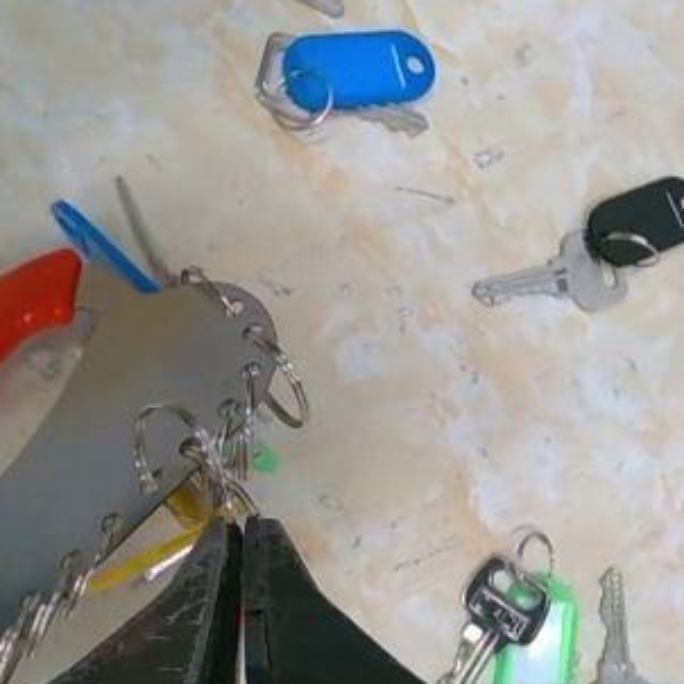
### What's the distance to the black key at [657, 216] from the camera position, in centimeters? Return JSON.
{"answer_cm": 28}

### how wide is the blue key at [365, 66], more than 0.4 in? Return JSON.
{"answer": true}

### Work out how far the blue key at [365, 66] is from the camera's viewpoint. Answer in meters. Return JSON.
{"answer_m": 0.26}

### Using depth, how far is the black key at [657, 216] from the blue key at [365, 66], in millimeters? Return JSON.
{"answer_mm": 106}

